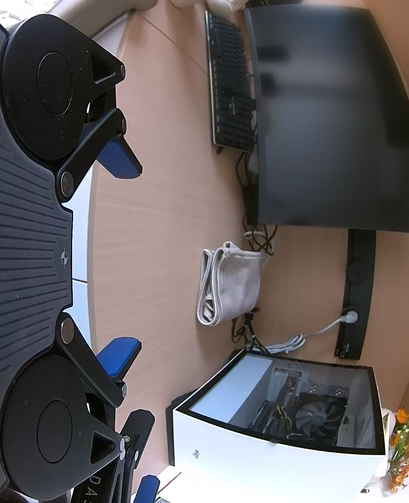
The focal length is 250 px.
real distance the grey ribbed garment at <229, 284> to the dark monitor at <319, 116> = 43.5 cm
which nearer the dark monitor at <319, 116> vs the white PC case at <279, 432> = the white PC case
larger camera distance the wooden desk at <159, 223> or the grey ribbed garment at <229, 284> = the grey ribbed garment
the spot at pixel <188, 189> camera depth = 45.9 cm
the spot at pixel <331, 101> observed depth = 45.3 cm
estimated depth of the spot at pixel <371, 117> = 41.6 cm
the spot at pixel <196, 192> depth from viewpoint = 48.1 cm
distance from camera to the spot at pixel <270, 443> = 30.8 cm
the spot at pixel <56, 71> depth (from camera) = 4.6 cm
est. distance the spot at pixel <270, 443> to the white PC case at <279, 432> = 3.0 cm
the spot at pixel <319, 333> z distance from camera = 65.7 cm
